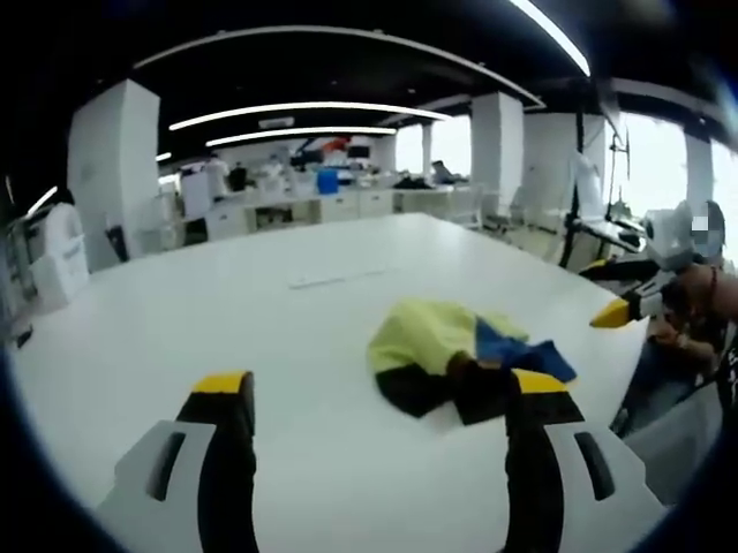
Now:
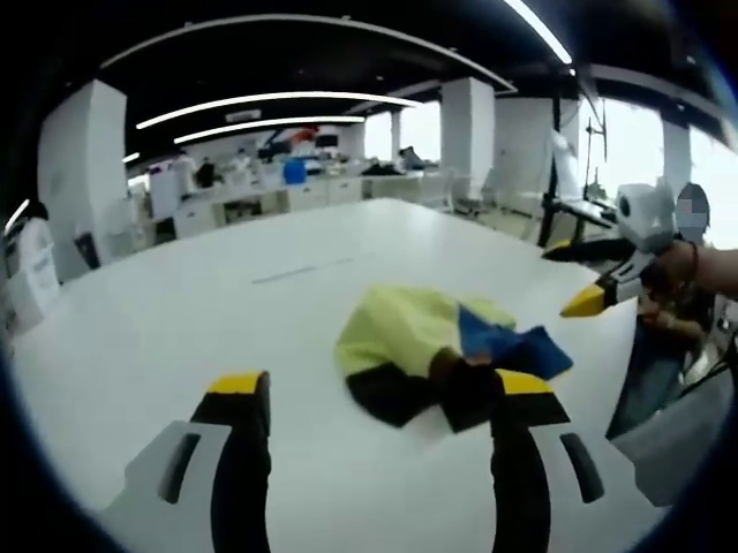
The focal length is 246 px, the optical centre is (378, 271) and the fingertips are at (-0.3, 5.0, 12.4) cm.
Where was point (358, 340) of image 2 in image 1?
[388, 344]
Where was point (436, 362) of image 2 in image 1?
[452, 363]
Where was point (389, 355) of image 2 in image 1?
[414, 357]
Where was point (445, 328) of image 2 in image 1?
[464, 337]
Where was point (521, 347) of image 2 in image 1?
[530, 357]
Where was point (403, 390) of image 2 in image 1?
[422, 388]
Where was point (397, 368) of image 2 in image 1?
[420, 367]
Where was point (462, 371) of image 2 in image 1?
[475, 372]
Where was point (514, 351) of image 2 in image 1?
[523, 360]
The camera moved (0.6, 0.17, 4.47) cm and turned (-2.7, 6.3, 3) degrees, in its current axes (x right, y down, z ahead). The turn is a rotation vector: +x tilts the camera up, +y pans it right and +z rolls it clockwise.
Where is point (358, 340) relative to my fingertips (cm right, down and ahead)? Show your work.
Match in image 1: (388, 344)
Lens distortion: small
Corrected for the turn = (388, 344) rotated by (2.7, -6.3, -3) degrees = (364, 332)
Parallax in y = 332 − 340 = -8 px, too small to triangulate
Depth ≈ 26.9 cm
Right of the camera ≈ -2.3 cm
Down from the camera ≈ 7.8 cm
From the fingertips = (right, down, depth) − fingertips = (-2.3, 7.8, 26.9) − (-0.3, 5.0, 12.4) = (-2.0, 2.8, 14.5) cm
Would closing now pinch that exact spot? no
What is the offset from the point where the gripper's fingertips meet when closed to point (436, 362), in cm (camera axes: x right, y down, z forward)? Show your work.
Match in image 1: (452, 363)
Lens distortion: too large to triangulate
Depth ≈ 19.5 cm
Right of the camera ≈ 5.0 cm
Down from the camera ≈ 7.8 cm
From the fingertips = (right, down, depth) − fingertips = (5.0, 7.8, 19.5) − (-0.3, 5.0, 12.4) = (5.3, 2.8, 7.1) cm
Would closing now pinch that exact spot? no
